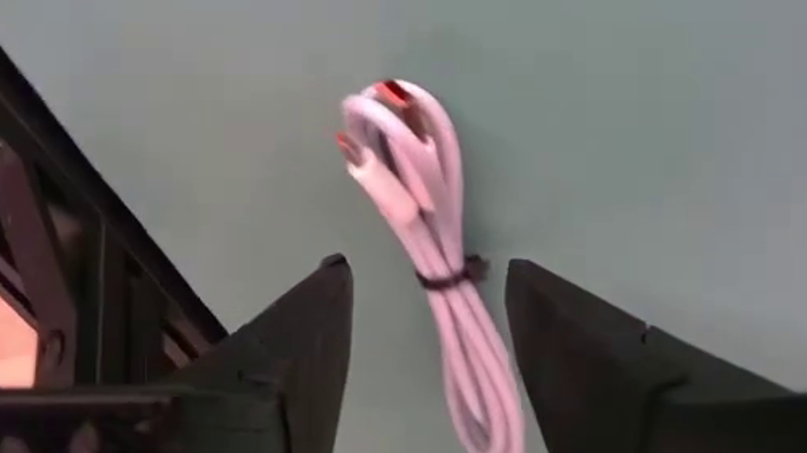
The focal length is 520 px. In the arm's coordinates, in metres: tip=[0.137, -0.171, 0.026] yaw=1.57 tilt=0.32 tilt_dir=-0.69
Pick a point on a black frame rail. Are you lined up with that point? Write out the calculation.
Black frame rail: pixel (10, 218)
Going straight down, the gripper lands at: (440, 232)
Offset right in the image ≈ -0.110 m
Offset up in the image ≈ -0.004 m
Image right, in the arm's axes = (cos(yaw), sin(yaw)) = (cos(1.57), sin(1.57)) = (0.001, 1.000)
Image up, in the arm's axes = (-sin(yaw), cos(yaw)) = (-1.000, 0.001)
Move = offset right × image right + offset up × image up = -0.110 × (0.001, 1.000) + (-0.004) × (-1.000, 0.001) = (0.004, -0.110) m
Target = tip + move = (0.137, -0.171) + (0.004, -0.110) = (0.141, -0.281) m
Length of the move = √(0.004² + (-0.110)²) = 0.110 m
Lined up (within 0.02 m)? 0.110 ≥ 0.02, so no
